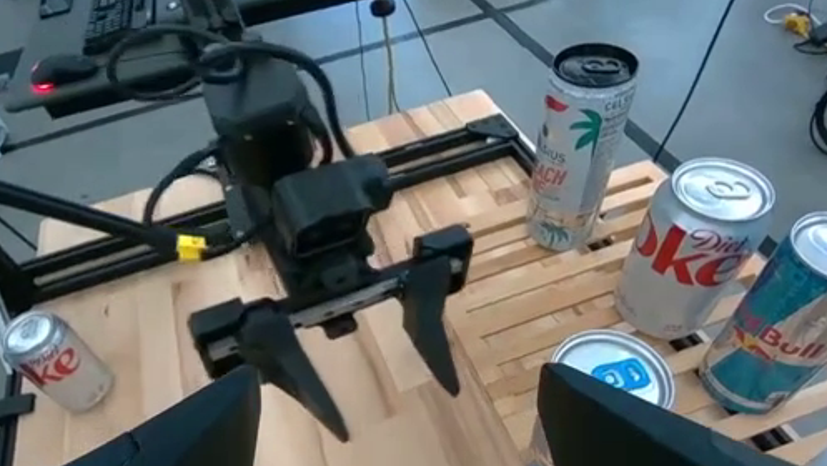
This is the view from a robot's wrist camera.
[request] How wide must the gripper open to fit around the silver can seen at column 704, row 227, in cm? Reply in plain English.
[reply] The real-world width of the silver can seen at column 704, row 227 is close to 6.5 centimeters.
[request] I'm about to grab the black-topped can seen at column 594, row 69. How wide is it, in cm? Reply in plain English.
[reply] The width of the black-topped can seen at column 594, row 69 is 5.3 centimeters.
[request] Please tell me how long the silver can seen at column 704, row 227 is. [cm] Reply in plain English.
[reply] The maximum extent of the silver can seen at column 704, row 227 is roughly 12.7 centimeters.
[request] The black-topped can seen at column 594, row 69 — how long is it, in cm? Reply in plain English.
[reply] End to end, the black-topped can seen at column 594, row 69 spans about 15.7 centimeters.
